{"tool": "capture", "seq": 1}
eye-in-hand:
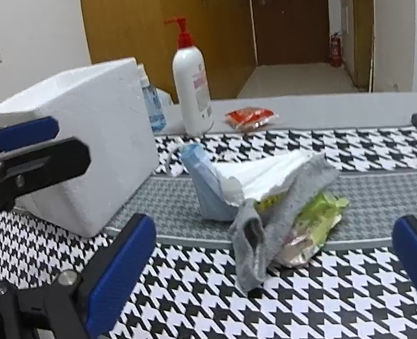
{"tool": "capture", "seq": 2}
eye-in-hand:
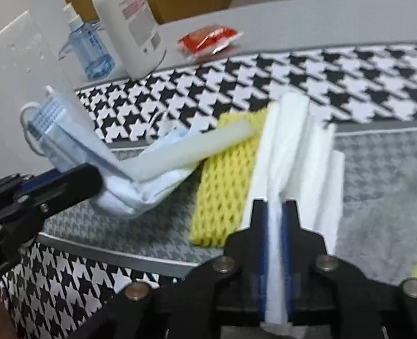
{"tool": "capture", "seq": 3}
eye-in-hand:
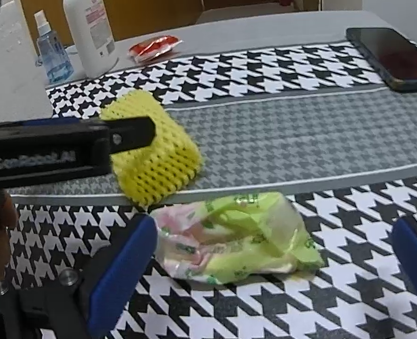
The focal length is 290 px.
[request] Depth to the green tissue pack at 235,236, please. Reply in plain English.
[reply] About 13.3 cm from the camera.
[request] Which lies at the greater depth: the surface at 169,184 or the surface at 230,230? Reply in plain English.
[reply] The surface at 169,184 is deeper.
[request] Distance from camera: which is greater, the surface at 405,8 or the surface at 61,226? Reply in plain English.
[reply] It's the surface at 405,8.
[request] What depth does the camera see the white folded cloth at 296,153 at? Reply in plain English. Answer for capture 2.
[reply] Maybe 12.9 cm.
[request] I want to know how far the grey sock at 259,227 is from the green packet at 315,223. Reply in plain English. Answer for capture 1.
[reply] ~5.2 cm
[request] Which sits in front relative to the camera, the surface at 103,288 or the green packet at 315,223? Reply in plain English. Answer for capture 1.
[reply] The closer one is the surface at 103,288.
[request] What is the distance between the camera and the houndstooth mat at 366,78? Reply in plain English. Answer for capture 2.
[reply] About 22.1 cm from the camera.
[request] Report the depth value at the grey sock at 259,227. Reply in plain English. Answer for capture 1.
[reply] 21.5 cm, roughly.
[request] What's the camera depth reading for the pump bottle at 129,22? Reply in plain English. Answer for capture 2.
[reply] Approximately 30.0 cm.
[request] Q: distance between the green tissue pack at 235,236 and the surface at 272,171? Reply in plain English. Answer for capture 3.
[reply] My estimate is 7.2 cm.
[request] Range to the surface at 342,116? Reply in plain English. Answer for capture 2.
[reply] 20.7 cm from the camera.
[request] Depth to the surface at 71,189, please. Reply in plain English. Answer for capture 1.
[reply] Estimated at 27.7 cm.
